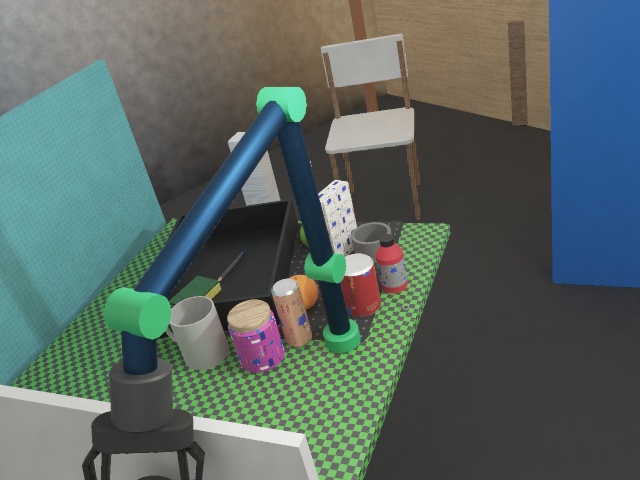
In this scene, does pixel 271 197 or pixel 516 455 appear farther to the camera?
pixel 271 197

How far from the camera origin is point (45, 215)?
1484 mm

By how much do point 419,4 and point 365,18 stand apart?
0.479 metres

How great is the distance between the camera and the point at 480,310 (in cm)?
269.7

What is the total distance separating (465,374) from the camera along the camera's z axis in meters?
2.414

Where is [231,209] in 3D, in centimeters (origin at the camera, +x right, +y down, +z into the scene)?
(-22.5, -7.8, 166.5)

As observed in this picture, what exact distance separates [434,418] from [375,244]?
105.7cm

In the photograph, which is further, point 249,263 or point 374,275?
point 249,263

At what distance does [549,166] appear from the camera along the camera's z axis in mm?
3581

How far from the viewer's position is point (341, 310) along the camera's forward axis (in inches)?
47.40

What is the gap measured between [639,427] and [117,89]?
122.36 inches

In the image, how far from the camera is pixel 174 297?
1.459m

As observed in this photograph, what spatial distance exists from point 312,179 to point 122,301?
41.1 centimetres

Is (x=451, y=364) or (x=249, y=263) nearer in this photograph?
(x=249, y=263)

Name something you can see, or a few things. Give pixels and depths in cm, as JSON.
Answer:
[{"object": "can", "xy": [360, 286], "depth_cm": 127.3}, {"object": "bottle", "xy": [391, 265], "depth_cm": 132.4}]

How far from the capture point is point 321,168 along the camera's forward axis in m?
4.131

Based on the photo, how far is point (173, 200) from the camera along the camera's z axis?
13.674 ft

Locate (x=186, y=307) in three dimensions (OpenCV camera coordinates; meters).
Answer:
(-0.266, 0.134, 1.303)
